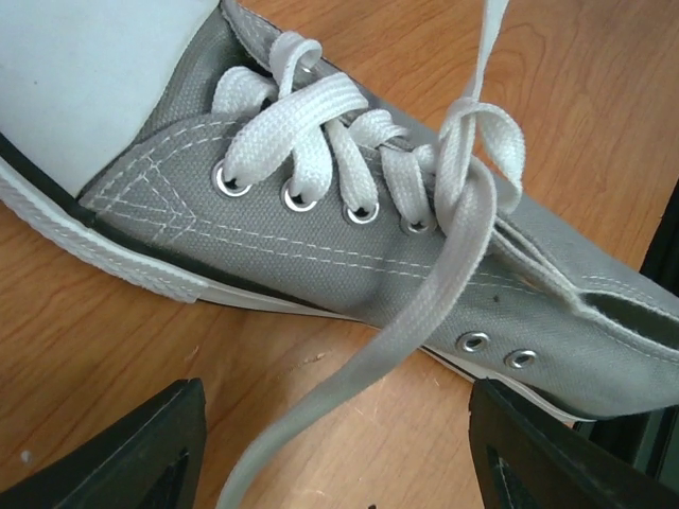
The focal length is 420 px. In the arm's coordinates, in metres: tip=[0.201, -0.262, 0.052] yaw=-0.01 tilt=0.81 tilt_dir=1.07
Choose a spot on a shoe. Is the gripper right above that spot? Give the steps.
Shoe: at (194, 154)
Going straight down, the gripper lands at: (314, 401)
Gap right in the image: about -0.037 m
Gap up in the image: about 0.054 m
Image right, in the arm's axes = (cos(yaw), sin(yaw)) = (cos(-0.01), sin(-0.01)) = (1.000, -0.010)
Image up, in the arm's axes = (-sin(yaw), cos(yaw)) = (0.010, 1.000)
Move = gap right * image right + gap up * image up = -0.037 * (1.000, -0.010) + 0.054 * (0.010, 1.000) = (-0.036, 0.054) m
New position = tip + move = (0.201, -0.262) + (-0.036, 0.054) = (0.165, -0.208) m
Length of the move = sqrt((-0.036)^2 + 0.054^2) = 0.065 m
Lined up (within 0.02 m)? 0.065 >= 0.02, so no
